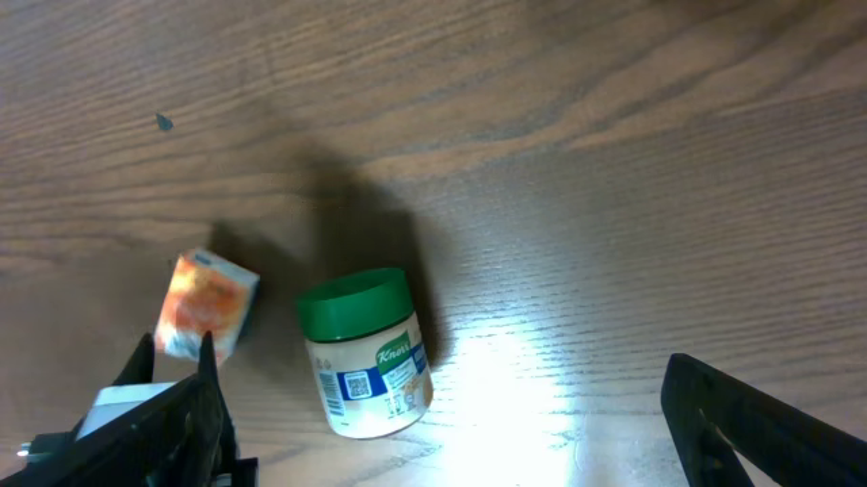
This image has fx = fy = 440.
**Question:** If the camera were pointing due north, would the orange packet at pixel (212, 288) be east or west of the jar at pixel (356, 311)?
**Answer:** West

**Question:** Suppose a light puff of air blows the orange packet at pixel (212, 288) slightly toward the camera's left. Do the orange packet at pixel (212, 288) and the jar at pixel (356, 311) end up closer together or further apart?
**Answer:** Further apart

